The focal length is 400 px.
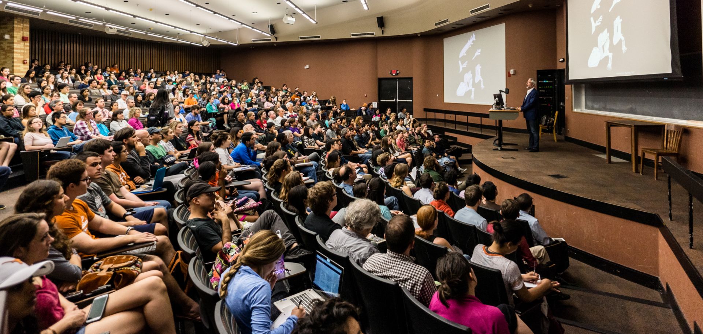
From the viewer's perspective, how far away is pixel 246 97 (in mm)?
16562

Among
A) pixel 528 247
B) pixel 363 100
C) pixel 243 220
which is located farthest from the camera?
pixel 363 100

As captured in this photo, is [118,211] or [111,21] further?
[111,21]

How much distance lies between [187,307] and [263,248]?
83 centimetres

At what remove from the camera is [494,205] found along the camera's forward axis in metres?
4.02

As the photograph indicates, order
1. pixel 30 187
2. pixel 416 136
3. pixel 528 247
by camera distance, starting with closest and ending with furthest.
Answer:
pixel 30 187 → pixel 528 247 → pixel 416 136

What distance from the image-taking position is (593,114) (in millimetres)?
7684

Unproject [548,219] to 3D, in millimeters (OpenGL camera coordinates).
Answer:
(2380, -631, -4797)

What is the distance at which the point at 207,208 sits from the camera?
8.65 feet

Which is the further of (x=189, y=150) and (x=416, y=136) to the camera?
(x=416, y=136)

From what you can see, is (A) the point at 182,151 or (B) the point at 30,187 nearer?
(B) the point at 30,187

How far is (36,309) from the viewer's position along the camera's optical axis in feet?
5.29

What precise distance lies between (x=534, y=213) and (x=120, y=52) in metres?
18.7

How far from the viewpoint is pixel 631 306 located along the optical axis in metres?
3.12

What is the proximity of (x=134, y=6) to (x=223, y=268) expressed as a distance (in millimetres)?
14695

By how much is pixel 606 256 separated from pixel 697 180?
5.27 ft

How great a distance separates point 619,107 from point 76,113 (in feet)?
31.0

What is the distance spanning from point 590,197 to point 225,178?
3900 mm

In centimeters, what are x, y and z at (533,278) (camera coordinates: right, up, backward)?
(116, -71, -252)

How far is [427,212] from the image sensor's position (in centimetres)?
292

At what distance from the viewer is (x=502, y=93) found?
1230cm

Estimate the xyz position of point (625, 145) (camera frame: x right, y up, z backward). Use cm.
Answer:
(446, 35, -646)

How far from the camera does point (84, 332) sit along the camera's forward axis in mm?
1672
